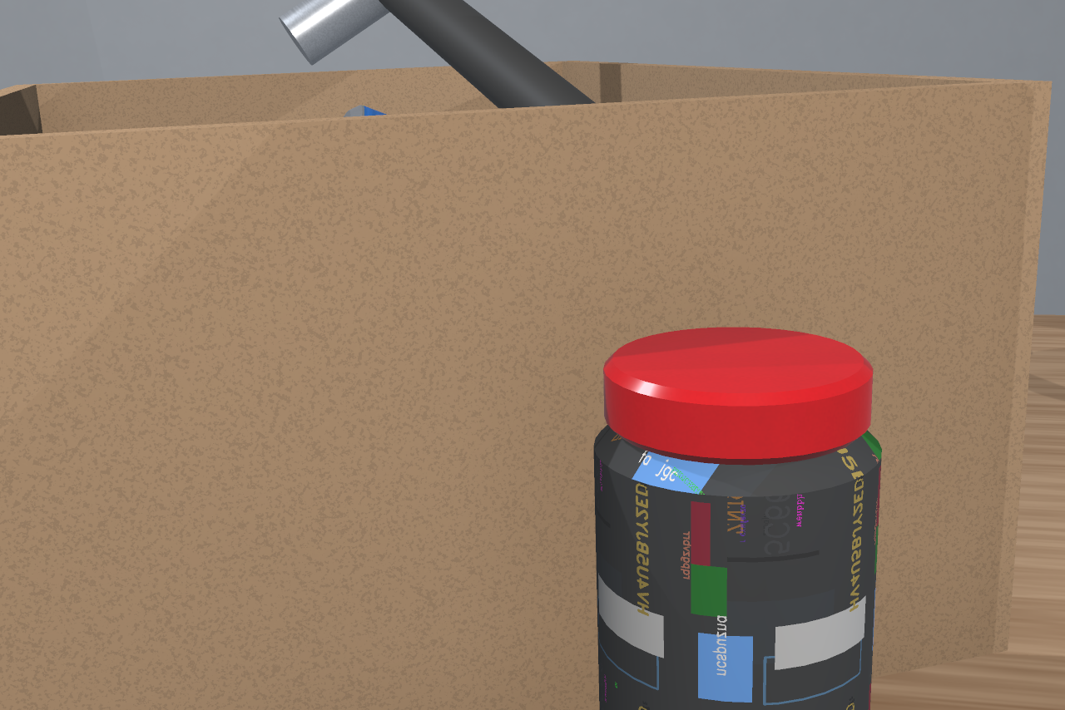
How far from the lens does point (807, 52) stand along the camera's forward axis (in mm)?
2887

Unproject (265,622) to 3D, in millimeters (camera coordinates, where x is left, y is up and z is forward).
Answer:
(66, -66, 293)

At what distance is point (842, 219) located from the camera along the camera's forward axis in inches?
12.30

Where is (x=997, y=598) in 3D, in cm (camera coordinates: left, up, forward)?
(-14.0, -7.3, 35.9)

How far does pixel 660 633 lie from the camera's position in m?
0.25

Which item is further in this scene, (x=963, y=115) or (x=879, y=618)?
(x=879, y=618)

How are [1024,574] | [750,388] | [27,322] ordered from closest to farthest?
[750,388], [27,322], [1024,574]

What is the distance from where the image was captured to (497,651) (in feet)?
1.03

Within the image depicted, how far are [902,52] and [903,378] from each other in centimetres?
281.0

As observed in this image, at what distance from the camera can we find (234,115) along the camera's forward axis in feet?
2.08

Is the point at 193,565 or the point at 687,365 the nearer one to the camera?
the point at 687,365

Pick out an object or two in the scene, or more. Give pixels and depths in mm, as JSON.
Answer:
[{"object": "jar", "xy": [736, 523], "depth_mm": 237}]

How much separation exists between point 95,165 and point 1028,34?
309.1 cm

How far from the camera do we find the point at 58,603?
27.7 centimetres

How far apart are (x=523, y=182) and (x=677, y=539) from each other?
0.10 m

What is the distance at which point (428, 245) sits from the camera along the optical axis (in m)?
0.28

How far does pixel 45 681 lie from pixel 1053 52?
10.326 feet

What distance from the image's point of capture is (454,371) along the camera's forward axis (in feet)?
0.96
